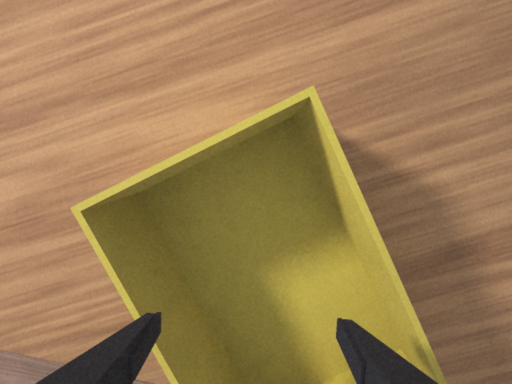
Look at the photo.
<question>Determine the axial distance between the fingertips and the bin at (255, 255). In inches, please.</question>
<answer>3.5 in</answer>
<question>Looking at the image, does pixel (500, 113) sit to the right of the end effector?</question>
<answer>Yes</answer>
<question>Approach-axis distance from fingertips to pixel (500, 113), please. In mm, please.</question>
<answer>87 mm</answer>
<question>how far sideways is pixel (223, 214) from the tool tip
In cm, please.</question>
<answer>2.1 cm to the left</answer>
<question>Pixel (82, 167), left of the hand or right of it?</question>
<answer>Left</answer>
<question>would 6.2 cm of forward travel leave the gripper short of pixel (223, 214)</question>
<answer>Yes</answer>
